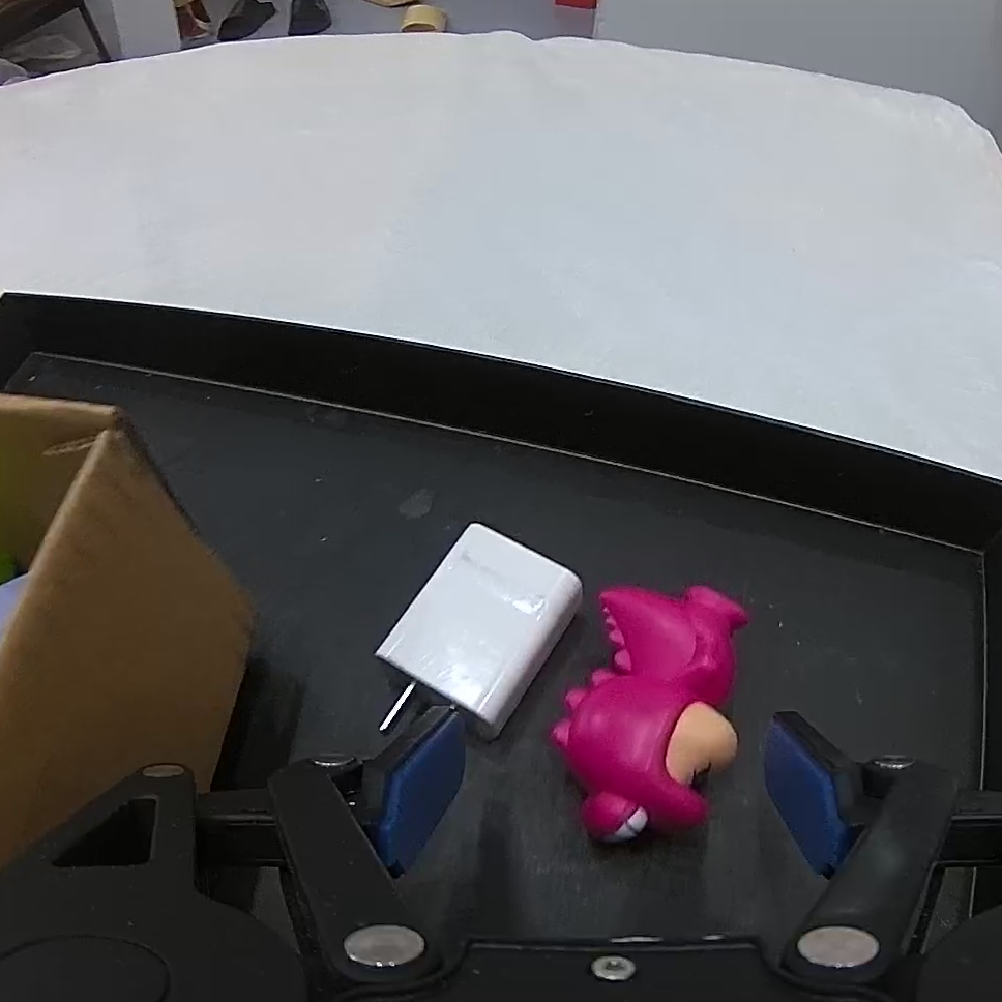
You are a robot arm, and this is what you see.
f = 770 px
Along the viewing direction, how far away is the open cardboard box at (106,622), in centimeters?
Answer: 12.4
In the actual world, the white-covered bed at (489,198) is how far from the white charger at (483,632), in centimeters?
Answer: 25.4
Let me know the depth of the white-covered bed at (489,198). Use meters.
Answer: 0.358
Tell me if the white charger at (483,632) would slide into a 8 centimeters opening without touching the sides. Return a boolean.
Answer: True
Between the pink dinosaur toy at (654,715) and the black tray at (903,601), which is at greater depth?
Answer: black tray
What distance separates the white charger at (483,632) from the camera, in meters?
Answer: 0.198
